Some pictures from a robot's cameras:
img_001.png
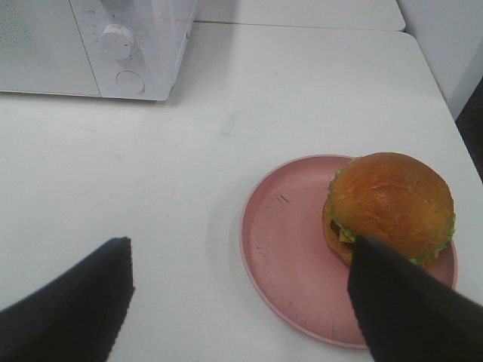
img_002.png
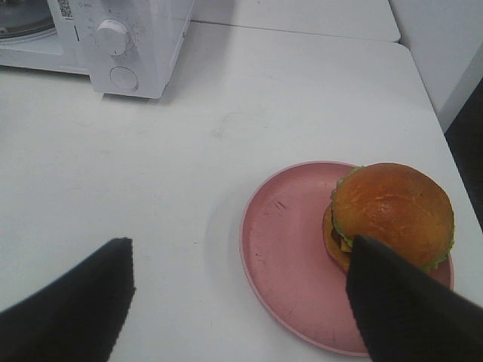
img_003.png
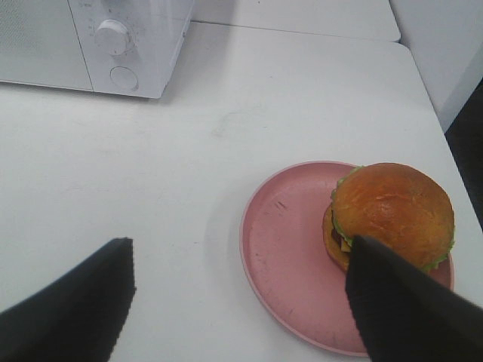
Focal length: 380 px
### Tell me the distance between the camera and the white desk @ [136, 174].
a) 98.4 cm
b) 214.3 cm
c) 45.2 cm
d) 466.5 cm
c

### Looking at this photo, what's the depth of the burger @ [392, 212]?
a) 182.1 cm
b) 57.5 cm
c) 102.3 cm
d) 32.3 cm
d

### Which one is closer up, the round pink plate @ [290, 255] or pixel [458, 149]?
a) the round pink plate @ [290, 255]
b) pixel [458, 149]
a

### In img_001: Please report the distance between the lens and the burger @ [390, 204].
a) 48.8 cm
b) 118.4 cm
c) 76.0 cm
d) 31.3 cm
d

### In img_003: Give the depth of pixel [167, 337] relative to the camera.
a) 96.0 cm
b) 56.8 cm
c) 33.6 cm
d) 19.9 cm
c

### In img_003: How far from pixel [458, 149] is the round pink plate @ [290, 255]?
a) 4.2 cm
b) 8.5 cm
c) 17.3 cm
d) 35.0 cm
d

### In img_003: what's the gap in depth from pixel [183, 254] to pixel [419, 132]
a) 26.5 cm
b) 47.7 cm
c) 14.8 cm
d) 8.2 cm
c

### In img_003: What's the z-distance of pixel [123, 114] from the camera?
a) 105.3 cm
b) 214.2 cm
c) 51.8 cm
c

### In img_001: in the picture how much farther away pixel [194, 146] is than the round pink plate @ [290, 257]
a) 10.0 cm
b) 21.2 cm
a

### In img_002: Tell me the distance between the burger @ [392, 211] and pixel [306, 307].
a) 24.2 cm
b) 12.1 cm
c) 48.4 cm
b

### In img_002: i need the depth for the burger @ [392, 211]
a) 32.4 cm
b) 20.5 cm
a

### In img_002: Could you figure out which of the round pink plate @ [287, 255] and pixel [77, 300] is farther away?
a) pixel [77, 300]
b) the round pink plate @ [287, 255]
b

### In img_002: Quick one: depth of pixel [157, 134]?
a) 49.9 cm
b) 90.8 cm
a

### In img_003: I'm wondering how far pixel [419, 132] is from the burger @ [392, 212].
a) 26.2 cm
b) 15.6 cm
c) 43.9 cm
a

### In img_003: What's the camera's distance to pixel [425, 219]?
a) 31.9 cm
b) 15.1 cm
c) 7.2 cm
a

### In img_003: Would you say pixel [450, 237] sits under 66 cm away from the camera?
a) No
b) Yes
b

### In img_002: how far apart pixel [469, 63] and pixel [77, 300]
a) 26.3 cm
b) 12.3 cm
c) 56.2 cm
c

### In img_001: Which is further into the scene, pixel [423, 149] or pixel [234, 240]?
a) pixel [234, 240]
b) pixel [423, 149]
b

